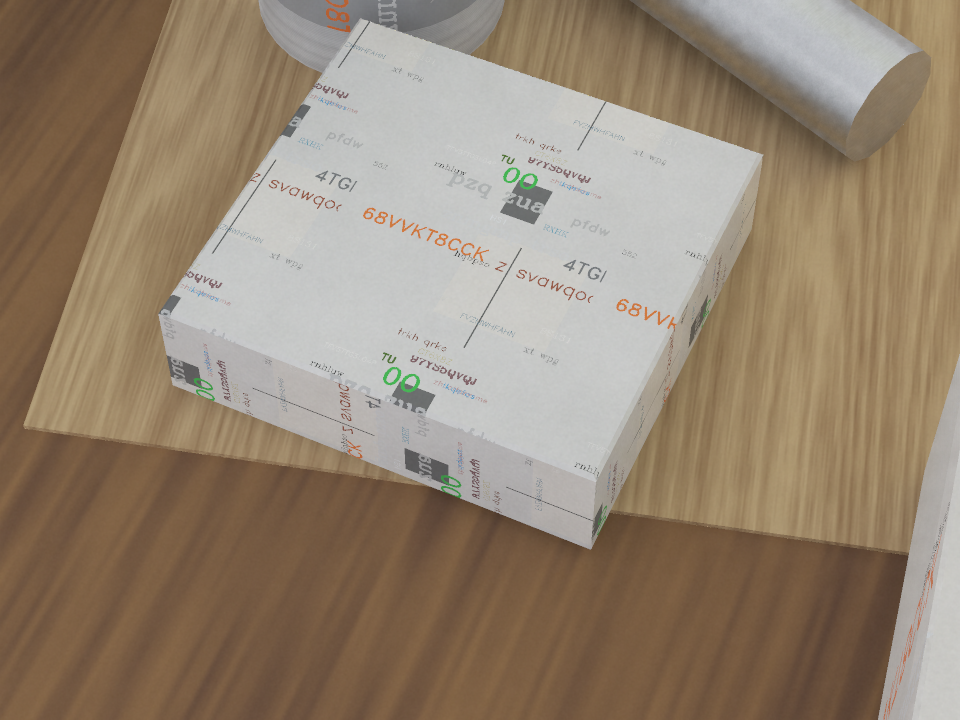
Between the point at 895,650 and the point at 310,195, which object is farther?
the point at 310,195

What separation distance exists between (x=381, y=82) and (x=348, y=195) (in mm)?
30

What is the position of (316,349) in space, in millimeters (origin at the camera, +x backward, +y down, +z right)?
(-404, -2, -30)

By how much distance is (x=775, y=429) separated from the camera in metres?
0.42

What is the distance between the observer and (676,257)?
0.42 metres

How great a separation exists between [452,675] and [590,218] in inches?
3.62

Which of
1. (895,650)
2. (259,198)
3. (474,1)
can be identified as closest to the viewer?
(895,650)

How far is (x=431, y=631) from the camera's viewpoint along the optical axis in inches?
15.71

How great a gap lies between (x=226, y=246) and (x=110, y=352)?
0.04 meters

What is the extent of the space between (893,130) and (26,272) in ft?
0.60

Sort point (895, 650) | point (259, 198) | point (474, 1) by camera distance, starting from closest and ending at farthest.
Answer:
point (895, 650), point (259, 198), point (474, 1)

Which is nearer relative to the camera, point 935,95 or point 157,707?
point 157,707

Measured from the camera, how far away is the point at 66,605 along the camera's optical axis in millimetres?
402

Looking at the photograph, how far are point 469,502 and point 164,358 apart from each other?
2.70 inches

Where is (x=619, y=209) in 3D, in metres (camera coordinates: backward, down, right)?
(-0.423, -0.029, 0.027)

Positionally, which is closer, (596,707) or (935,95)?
(596,707)

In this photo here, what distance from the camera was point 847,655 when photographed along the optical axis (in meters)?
0.40

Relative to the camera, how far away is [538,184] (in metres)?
0.43

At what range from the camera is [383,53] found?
447 millimetres

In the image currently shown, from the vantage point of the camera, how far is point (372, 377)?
0.40 metres

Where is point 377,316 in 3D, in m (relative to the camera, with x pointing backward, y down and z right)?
(-0.408, -0.008, -0.019)

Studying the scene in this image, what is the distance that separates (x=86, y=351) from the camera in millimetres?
434
